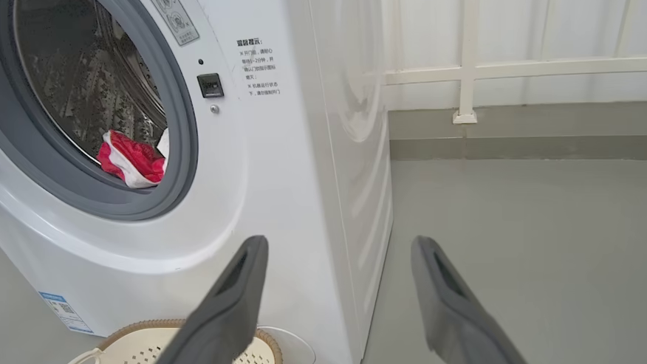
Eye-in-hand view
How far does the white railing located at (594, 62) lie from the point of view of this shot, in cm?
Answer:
Around 98.1 centimeters
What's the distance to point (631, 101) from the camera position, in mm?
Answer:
Around 1074 millimeters
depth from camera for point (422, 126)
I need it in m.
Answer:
Around 1.156 meters
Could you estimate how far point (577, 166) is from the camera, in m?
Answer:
Around 0.947 meters
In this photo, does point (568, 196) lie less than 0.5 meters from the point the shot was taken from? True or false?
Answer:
False
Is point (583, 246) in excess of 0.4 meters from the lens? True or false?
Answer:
True
